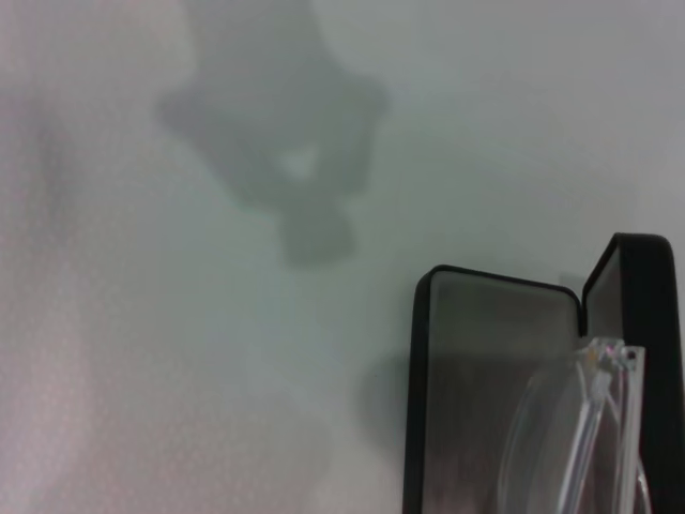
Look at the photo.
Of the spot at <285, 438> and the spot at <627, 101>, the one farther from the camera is the spot at <627, 101>.
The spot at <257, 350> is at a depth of 22.0 cm.
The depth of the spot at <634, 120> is 30.9 cm.
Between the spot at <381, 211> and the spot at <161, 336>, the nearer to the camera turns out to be the spot at <161, 336>.
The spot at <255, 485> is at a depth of 20.7 cm.
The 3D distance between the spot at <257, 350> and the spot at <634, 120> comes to 21.1 cm.
